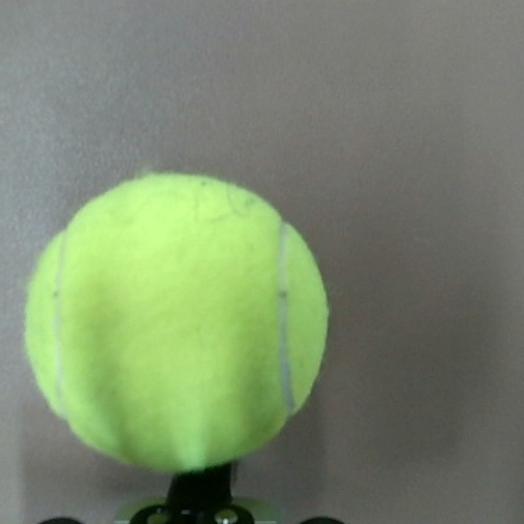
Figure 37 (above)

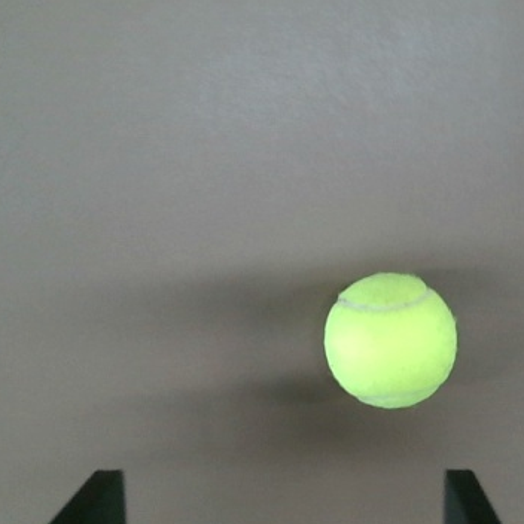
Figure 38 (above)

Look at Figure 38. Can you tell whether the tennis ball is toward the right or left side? Right
